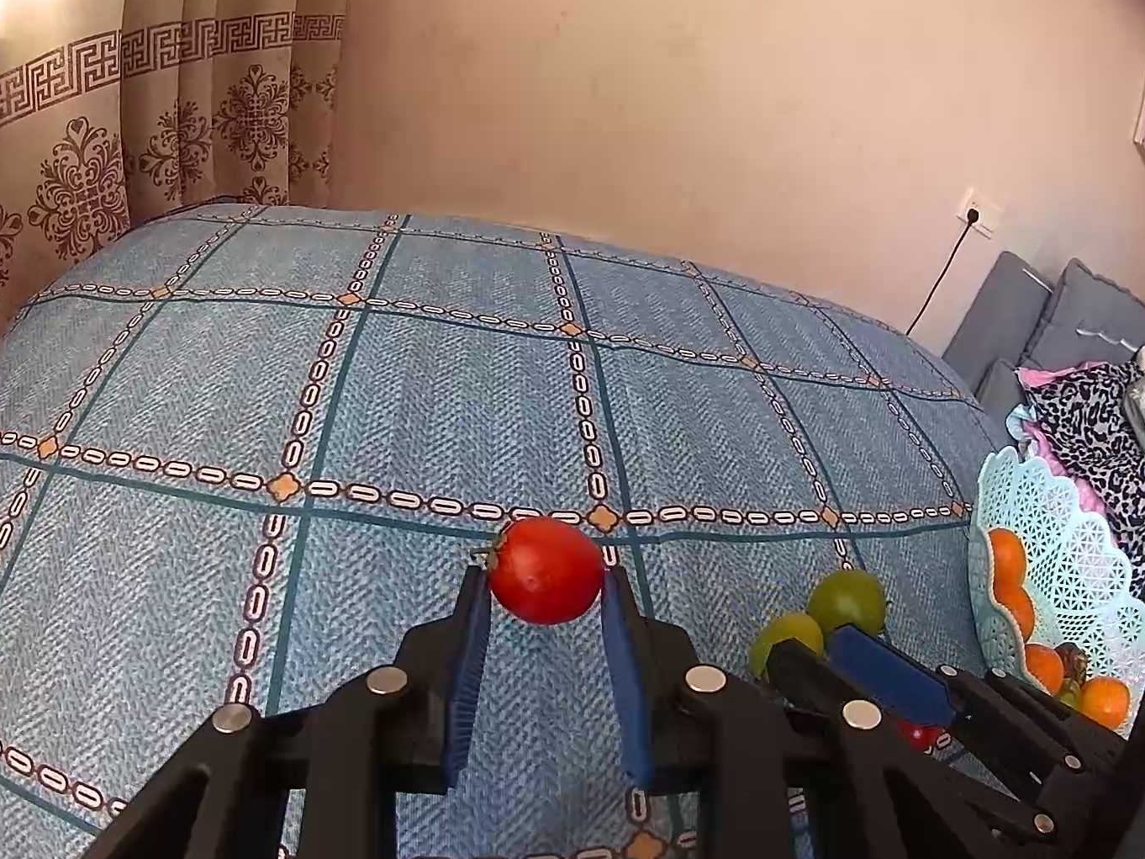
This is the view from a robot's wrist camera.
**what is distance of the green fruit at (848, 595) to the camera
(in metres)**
0.176m from the camera.

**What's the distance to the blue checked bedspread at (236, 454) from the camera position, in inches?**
I'd estimate 7.2in.

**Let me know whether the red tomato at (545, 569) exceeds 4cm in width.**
Nope.

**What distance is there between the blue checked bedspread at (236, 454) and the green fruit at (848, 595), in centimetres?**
Around 25.2cm, point to point.

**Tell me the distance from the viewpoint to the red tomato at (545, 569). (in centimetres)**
I'd say 11.3cm.

